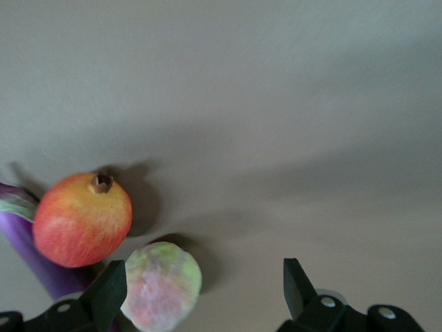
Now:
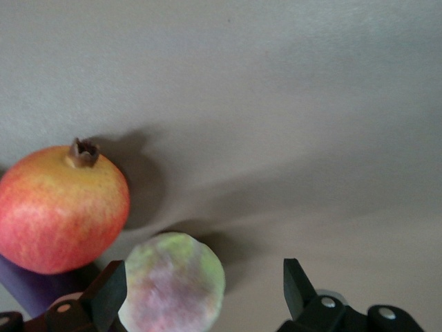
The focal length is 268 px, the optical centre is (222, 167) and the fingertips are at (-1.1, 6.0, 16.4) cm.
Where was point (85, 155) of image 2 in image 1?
[103, 186]
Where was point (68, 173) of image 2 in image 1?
[90, 197]
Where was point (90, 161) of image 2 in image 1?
[105, 189]
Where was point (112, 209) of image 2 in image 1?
[119, 224]
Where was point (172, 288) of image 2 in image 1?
[158, 285]
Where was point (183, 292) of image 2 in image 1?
[166, 288]
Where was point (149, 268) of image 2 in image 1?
[143, 268]
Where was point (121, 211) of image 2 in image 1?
[125, 225]
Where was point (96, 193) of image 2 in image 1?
[108, 212]
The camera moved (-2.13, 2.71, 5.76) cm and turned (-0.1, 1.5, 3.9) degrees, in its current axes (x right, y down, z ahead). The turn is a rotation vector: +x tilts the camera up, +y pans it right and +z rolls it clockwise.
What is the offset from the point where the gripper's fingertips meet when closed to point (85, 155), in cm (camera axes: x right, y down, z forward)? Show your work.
In image 1: (103, 186)
Lens distortion: small
Without the rotation = (103, 186) rotated by (0.1, -1.5, -3.9) degrees = (96, 194)
Disparity in y = 194 - 155 = 39 px
Pixels from centre = 194 - 167 = 27 px
Depth = (focal length * move down - pixels from centre * move ahead) / disparity = (268 * 2.71 - 27 * 5.76) / 39 = (726.28 - 155.52) / 39 = 570.76 / 39 = 14.6 cm
Right of the camera = (x - centre x) * depth / focal length = (85 - 222) * 14.6 / 268 = -7.5 cm
Down from the camera = (y - centre y) * depth / focal length = (155 - 167) * 14.6 / 268 = -0.7 cm
From the fingertips = (right, down, depth) - fingertips = (-7.5, -0.7, 14.6) - (-1.1, 6.0, 16.4) = (-6.4, -6.7, -1.8) cm
If I closed now, would that point be between the fingertips? no
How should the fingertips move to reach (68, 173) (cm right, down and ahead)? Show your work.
In image 1: (90, 197)
Lens distortion: small
Without the rotation = (90, 197) rotated by (0.1, -1.5, -3.9) degrees = (84, 206)
Disparity in y = 206 - 173 = 33 px
Pixels from centre = 206 - 167 = 39 px
Depth = (focal length * move down - pixels from centre * move ahead) / disparity = (268 * 2.71 - 39 * 5.76) / 33 = (726.28 - 224.64) / 33 = 501.64 / 33 = 15.2 cm
Right of the camera = (x - centre x) * depth / focal length = (68 - 222) * 15.2 / 268 = -8.7 cm
Down from the camera = (y - centre y) * depth / focal length = (173 - 167) * 15.2 / 268 = 0.3 cm
From the fingertips = (right, down, depth) - fingertips = (-8.7, 0.3, 15.2) - (-1.1, 6.0, 16.4) = (-7.6, -5.7, -1.2) cm
If I closed now, would that point be between the fingertips? no
